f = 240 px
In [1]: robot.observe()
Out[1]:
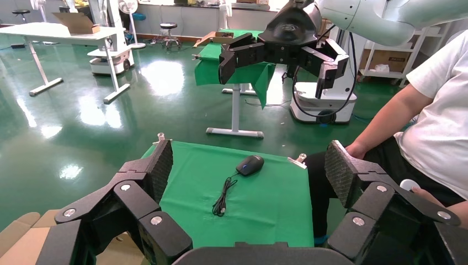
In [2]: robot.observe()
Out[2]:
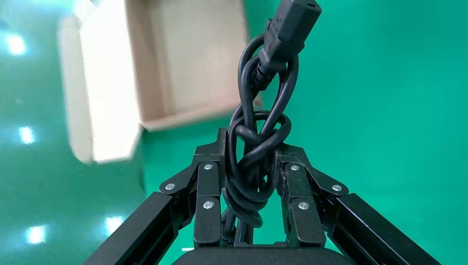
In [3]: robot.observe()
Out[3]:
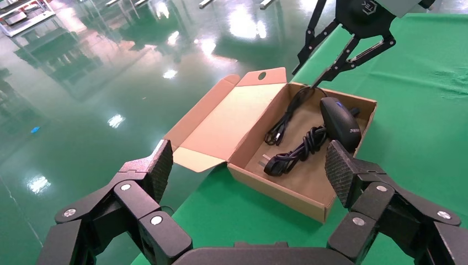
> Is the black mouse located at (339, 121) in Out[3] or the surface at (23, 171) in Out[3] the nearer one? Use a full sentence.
Of the two, the black mouse located at (339, 121) in Out[3] and the surface at (23, 171) in Out[3], the one nearest the camera is the black mouse located at (339, 121) in Out[3].
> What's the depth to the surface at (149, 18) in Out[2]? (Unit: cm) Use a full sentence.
Measured from the camera, the surface at (149, 18) in Out[2] is 40 cm away.
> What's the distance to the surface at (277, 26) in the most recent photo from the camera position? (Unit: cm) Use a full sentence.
Along the camera's viewing axis, the surface at (277, 26) in the most recent photo is 245 cm out.
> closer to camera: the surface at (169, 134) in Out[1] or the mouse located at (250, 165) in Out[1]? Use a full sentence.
Measured from the camera, the closer of the surface at (169, 134) in Out[1] and the mouse located at (250, 165) in Out[1] is the mouse located at (250, 165) in Out[1].
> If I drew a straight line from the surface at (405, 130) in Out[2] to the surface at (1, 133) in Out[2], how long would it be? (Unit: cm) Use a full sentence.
The distance of the surface at (405, 130) in Out[2] from the surface at (1, 133) in Out[2] is about 79 cm.
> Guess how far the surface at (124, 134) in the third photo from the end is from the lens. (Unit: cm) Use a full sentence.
The z-distance from the camera to the surface at (124, 134) in the third photo from the end is 240 cm.
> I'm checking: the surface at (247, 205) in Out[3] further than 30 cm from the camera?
yes
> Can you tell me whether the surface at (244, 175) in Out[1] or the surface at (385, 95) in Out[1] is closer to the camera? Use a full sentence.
For the surface at (244, 175) in Out[1] versus the surface at (385, 95) in Out[1], closer to the camera is the surface at (244, 175) in Out[1].
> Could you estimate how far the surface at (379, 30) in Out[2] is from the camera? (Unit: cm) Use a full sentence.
In camera coordinates, the surface at (379, 30) in Out[2] has a depth of 30 cm.
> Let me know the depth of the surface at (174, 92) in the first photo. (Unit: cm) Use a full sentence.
The surface at (174, 92) in the first photo lies at roughly 325 cm from the camera.
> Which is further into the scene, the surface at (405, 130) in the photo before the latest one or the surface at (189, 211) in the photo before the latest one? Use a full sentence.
Comparing how far the surface at (405, 130) in the photo before the latest one and the surface at (189, 211) in the photo before the latest one are from the camera, the farther is the surface at (405, 130) in the photo before the latest one.
